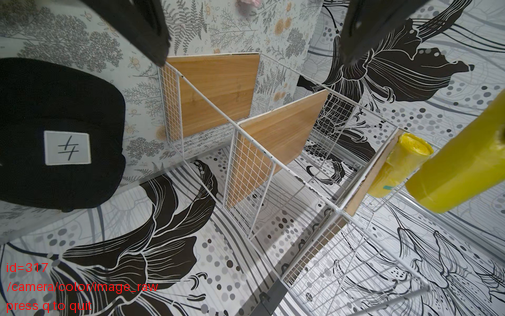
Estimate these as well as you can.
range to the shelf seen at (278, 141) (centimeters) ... 35.1
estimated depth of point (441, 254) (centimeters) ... 53.9
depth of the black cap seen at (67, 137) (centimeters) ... 27.4
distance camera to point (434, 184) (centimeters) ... 20.0
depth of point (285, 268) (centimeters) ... 43.0
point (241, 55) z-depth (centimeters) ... 47.4
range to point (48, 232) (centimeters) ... 37.7
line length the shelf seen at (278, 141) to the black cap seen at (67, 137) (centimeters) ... 34.5
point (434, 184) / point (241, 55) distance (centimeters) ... 46.1
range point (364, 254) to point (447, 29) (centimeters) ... 62.8
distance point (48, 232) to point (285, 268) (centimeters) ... 52.8
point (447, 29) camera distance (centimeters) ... 49.1
